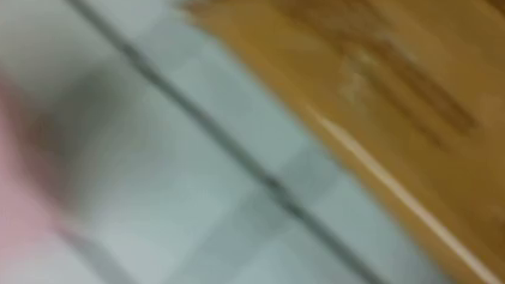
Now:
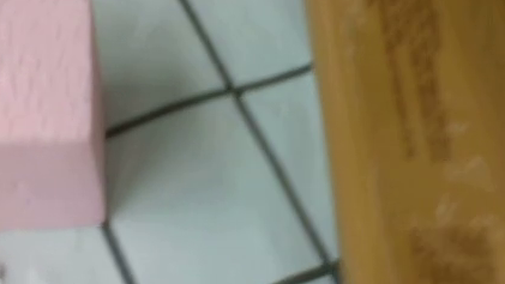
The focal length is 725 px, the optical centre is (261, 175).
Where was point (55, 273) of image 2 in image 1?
out of view
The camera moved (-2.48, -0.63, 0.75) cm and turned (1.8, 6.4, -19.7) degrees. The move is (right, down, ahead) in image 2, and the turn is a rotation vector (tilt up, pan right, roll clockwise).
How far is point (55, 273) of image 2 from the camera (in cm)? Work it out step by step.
In image 1: out of view, so can't triangulate
Depth ≈ 14.5 cm
